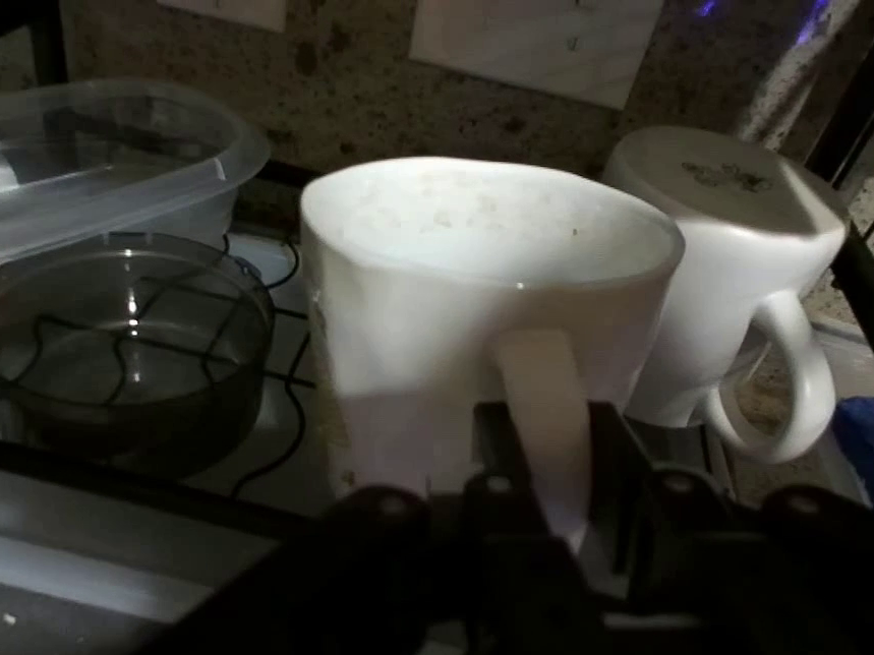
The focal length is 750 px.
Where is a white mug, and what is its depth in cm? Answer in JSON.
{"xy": [760, 217], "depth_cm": 27.9}
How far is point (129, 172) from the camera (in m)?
0.411
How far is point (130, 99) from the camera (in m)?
0.401
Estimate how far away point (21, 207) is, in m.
0.390
